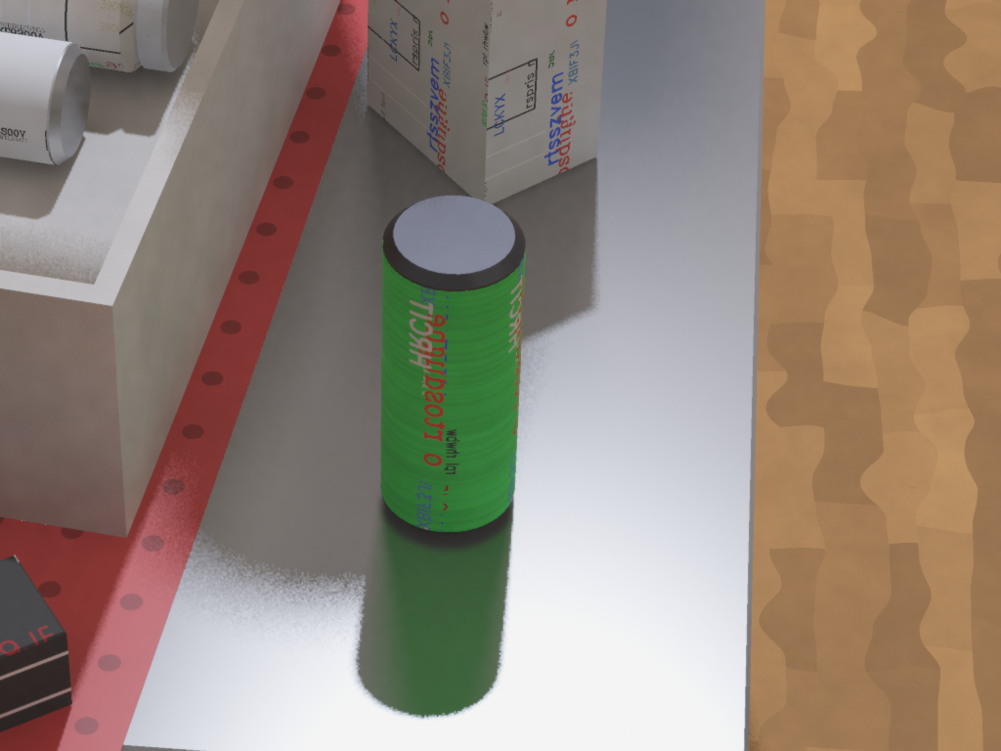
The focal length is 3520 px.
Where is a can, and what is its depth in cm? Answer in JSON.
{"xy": [451, 363], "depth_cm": 130.6}
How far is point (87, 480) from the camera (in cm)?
134.8
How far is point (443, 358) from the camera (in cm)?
130.5
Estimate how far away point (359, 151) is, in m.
1.54
